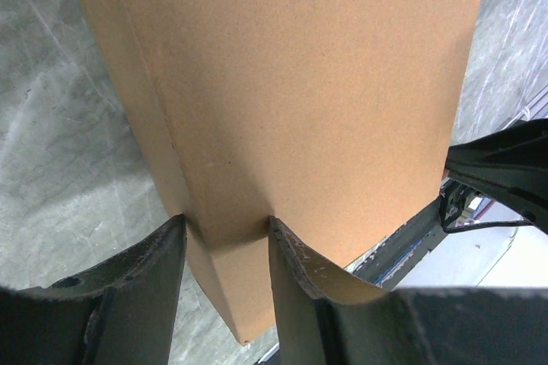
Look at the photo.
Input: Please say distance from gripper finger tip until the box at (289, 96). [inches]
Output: roughly 2.4 in
